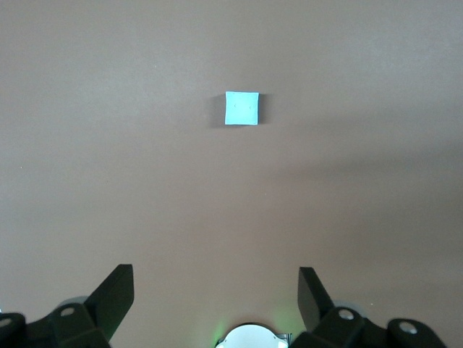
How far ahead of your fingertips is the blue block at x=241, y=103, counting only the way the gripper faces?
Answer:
Depth-wise, along the approach, the blue block at x=241, y=103 lies in front of the fingers by 14.3 inches.
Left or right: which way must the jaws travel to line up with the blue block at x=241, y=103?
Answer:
For alignment with the blue block at x=241, y=103, the direction of travel is right.
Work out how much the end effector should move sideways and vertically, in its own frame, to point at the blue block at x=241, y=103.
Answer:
The sideways and vertical offset from the gripper's axis to the blue block at x=241, y=103 is 1.0 inches right and 6.5 inches up.
